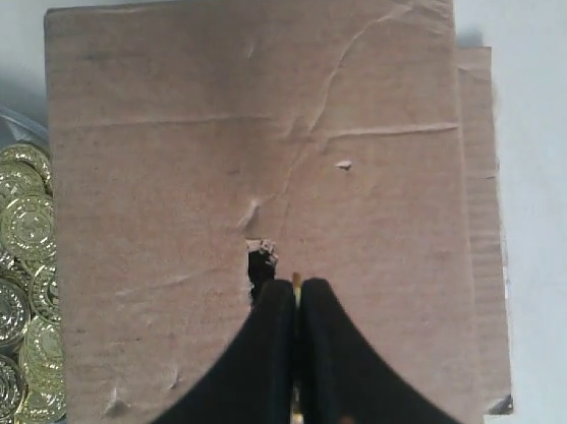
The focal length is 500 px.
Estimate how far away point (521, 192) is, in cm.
26.5
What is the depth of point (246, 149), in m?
0.160
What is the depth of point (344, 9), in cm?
16.1
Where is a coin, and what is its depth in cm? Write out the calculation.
Location: (26, 218)
Edge pixels: (24, 197), (28, 259)
Size in pixels = sqrt((28 - 24)^2 + (259 - 197)^2) = 62 px
True size: about 3.1 cm
Distance = focal length * true size / size in pixels = 500 * 3.1 / 62 = 25.0 cm
